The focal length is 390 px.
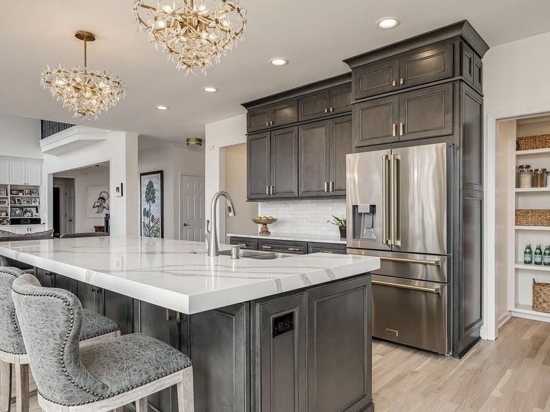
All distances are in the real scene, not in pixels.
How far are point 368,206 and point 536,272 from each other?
232 centimetres

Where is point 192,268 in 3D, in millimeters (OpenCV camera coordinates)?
(-374, 286, 1798)

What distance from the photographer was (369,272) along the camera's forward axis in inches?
85.1

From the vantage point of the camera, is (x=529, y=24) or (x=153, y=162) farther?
(x=153, y=162)

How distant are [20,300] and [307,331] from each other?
43.2 inches

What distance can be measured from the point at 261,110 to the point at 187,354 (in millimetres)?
3822

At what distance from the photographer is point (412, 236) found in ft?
10.4

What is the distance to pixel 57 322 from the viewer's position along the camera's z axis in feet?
4.07

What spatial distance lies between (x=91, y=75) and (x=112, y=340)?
7.45 feet

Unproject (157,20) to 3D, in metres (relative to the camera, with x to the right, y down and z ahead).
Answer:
(-0.60, -0.96, 2.04)

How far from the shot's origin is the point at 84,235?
423 centimetres

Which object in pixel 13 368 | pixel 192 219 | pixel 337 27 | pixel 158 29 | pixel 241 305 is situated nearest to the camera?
pixel 241 305

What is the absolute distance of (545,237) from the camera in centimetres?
416

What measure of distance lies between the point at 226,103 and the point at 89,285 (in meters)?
3.22

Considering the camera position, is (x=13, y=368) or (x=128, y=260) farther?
(x=13, y=368)

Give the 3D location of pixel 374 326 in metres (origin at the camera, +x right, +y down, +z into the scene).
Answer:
(0.88, 1.06, 3.44)

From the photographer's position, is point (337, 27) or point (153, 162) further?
point (153, 162)

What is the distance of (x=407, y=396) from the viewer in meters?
2.43

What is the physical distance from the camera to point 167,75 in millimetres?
4159

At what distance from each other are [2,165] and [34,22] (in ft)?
27.8

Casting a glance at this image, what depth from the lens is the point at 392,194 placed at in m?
3.20

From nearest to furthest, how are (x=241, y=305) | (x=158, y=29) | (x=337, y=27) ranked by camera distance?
(x=241, y=305)
(x=158, y=29)
(x=337, y=27)

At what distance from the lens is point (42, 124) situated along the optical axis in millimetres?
9990
